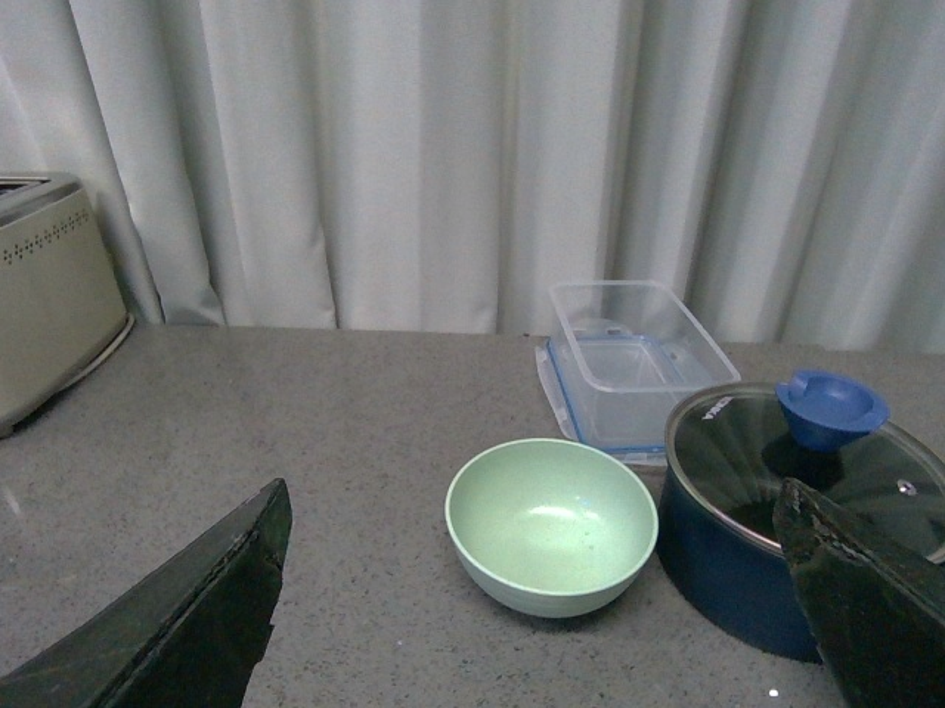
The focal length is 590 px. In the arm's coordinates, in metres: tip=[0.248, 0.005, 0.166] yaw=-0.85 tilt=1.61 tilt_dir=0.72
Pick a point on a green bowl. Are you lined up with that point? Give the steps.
Green bowl: at (551, 522)
Where the gripper would land if it went straight down: below the picture
Gap right in the picture ≈ 0.046 m
Gap up in the picture ≈ 0.255 m
Picture right, in the arm's axes = (cos(yaw), sin(yaw)) = (cos(-0.85), sin(-0.85)) = (0.660, -0.751)
Picture up, in the arm's axes = (-sin(yaw), cos(yaw)) = (0.751, 0.660)
Move = gap right × picture right + gap up × picture up = 0.046 × (0.660, -0.751) + 0.255 × (0.751, 0.660) = (0.222, 0.134) m
New position = tip + move = (0.248, 0.005) + (0.222, 0.134) = (0.470, 0.139) m
Distance to move = √(0.222² + 0.134²) = 0.259 m
Lined up (within 0.02 m)? 0.259 ≥ 0.02, so no
